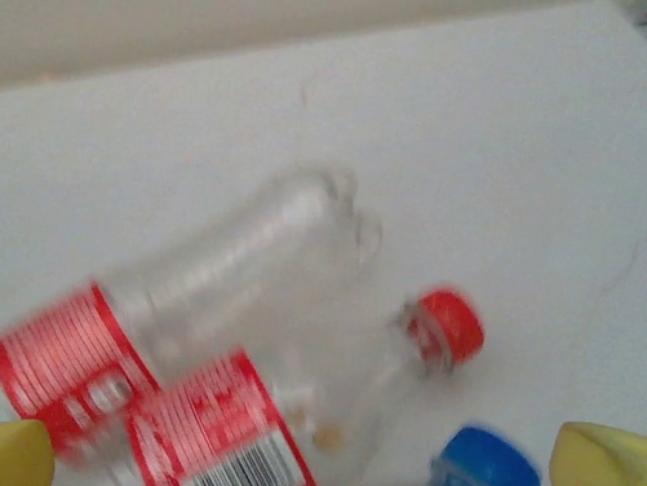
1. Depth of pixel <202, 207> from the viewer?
About 303 millimeters from the camera.
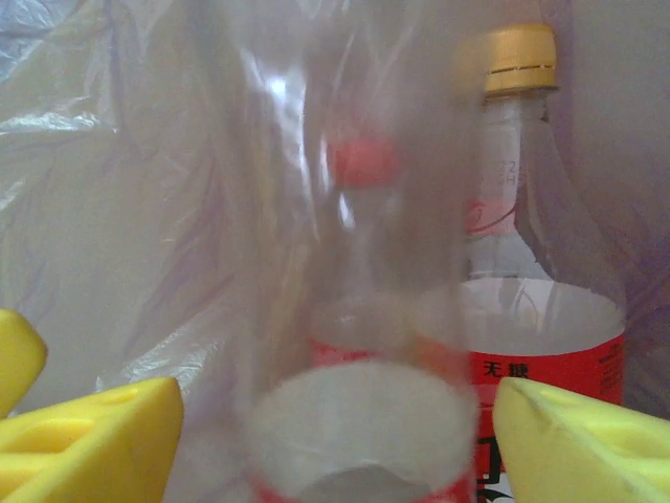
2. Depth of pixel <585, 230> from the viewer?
About 128 millimeters from the camera.
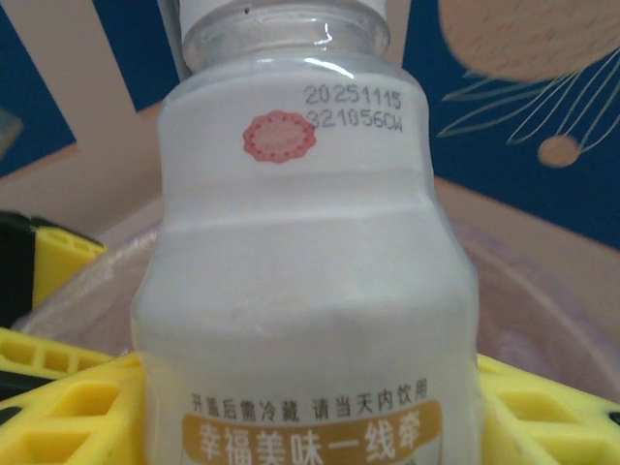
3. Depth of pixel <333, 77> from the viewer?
About 65 millimeters from the camera.
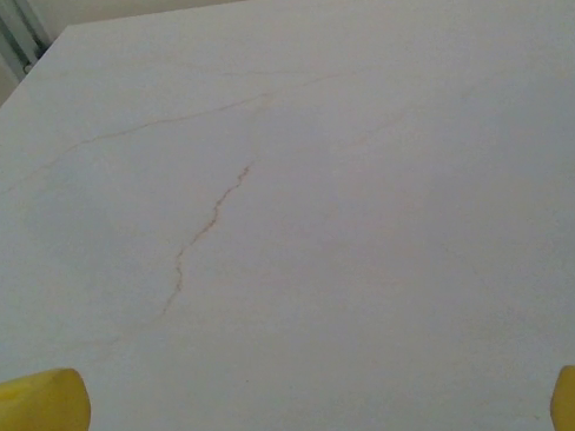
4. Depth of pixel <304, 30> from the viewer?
About 352 millimeters from the camera.
